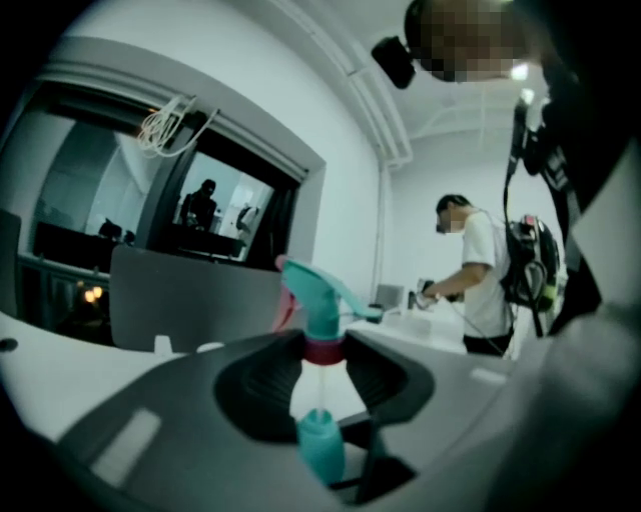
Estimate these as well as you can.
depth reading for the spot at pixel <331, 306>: 9.3 cm.
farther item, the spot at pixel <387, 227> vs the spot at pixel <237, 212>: The spot at pixel <387, 227>.
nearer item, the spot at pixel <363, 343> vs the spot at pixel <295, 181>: The spot at pixel <363, 343>.
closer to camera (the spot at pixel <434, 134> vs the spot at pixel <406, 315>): The spot at pixel <406, 315>.
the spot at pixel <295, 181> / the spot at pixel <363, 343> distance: 112.2 cm.
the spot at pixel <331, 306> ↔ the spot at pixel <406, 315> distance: 135.0 cm.
